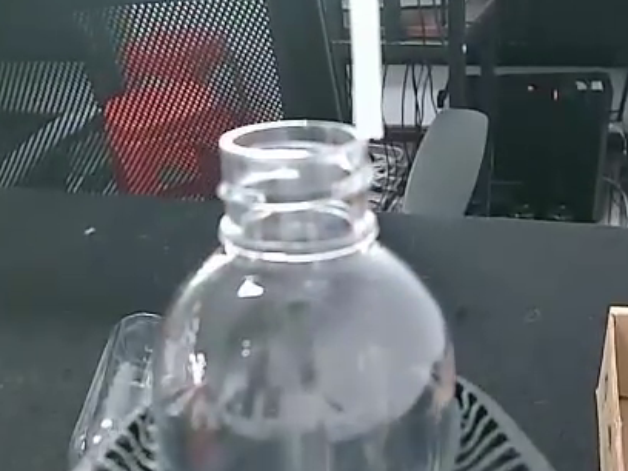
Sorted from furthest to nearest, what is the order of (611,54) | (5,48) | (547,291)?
(611,54), (5,48), (547,291)

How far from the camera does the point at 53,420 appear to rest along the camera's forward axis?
374mm

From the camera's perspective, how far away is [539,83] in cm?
156.6

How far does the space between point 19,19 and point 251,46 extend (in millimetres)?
197

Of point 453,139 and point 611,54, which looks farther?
point 611,54

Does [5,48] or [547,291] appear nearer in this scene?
[547,291]

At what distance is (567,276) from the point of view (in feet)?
1.372

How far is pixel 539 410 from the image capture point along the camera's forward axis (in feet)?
1.098

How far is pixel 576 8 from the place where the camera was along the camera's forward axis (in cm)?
158.4

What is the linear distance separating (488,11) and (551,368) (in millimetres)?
1160

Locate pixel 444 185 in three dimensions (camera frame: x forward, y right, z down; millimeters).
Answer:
(735, 139, -54)

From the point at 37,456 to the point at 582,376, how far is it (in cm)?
28.0

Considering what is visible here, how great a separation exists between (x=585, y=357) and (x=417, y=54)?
1040mm

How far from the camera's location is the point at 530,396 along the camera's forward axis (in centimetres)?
34.3

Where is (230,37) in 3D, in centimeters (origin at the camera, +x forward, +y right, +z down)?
(59.4, -6.9, -16.3)

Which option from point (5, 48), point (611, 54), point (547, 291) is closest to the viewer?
point (547, 291)

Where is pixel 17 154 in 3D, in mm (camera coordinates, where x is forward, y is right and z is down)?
(698, -282, -76)

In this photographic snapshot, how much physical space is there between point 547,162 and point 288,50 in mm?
1195

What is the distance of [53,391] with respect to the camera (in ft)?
1.291

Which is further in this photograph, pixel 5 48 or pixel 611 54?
pixel 611 54

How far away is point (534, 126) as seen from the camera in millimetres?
1606

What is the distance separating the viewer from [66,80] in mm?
642

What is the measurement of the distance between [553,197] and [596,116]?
224 millimetres
